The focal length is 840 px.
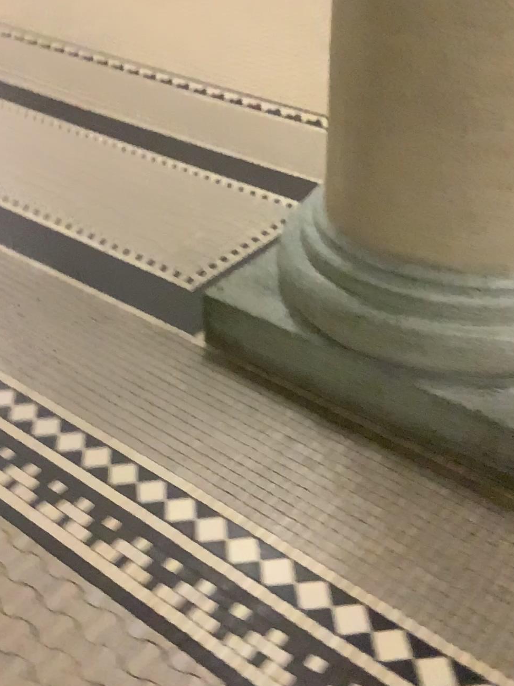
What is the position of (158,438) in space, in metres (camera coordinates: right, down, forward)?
(-0.17, 0.16, 1.43)

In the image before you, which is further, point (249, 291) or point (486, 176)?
point (249, 291)

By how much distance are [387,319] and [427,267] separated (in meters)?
0.11

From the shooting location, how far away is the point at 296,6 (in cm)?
374

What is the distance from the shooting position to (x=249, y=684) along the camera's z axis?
106 centimetres

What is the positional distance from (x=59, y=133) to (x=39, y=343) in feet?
3.70

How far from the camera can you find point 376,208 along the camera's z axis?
1.36 m

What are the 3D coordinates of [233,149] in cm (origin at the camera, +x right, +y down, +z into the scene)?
(-7, -56, 242)

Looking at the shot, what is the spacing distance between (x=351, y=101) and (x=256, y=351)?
0.49 m

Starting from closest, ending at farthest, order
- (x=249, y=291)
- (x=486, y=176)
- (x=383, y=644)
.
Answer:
(x=383, y=644)
(x=486, y=176)
(x=249, y=291)

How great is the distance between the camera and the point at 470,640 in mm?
1108

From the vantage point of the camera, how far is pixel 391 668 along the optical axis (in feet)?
3.54

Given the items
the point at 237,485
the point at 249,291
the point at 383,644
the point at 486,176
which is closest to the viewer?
the point at 383,644

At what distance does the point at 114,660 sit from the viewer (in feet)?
3.58

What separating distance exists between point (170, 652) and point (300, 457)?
1.31 feet

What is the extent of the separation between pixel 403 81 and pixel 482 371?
1.53 feet

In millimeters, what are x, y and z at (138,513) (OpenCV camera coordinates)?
(-179, 256, 1293)

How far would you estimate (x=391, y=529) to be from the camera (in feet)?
4.15

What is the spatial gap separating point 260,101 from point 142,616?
1975mm

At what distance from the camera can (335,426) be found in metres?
1.46

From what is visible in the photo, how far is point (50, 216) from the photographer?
6.88ft

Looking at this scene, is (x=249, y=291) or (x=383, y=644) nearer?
(x=383, y=644)
